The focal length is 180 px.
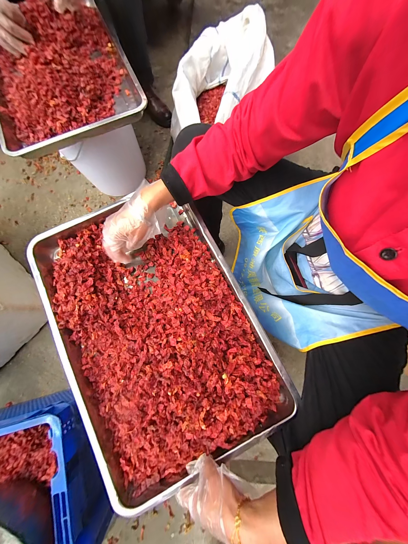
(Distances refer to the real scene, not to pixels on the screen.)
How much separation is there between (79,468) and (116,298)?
456 mm

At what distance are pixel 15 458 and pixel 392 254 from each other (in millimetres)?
907

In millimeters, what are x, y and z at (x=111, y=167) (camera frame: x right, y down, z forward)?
(-388, -438, 740)

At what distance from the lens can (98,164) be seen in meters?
0.70

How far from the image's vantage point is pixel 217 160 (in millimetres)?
310

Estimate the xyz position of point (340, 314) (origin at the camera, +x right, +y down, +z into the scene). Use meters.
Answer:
(0.277, 0.085, 0.356)

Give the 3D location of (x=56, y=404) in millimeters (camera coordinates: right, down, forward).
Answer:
(-428, 384, 512)

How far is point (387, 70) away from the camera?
0.450 feet

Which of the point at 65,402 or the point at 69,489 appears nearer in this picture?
the point at 69,489

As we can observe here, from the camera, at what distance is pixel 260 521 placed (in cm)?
22.8

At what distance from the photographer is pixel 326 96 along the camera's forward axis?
180 mm

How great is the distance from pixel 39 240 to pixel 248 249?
53.8 cm

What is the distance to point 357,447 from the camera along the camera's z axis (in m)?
0.22

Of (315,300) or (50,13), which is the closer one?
(315,300)

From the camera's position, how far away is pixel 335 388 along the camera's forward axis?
1.091 feet

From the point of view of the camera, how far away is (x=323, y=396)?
1.054 ft

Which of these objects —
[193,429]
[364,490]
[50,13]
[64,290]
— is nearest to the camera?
[364,490]

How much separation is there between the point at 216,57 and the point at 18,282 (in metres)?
1.27

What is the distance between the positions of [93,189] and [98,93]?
0.48m

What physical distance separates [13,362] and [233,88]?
132.7 centimetres

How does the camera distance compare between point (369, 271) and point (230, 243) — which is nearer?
point (369, 271)

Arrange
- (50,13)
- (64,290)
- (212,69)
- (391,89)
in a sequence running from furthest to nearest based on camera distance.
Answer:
1. (212,69)
2. (50,13)
3. (64,290)
4. (391,89)

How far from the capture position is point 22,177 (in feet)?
3.01
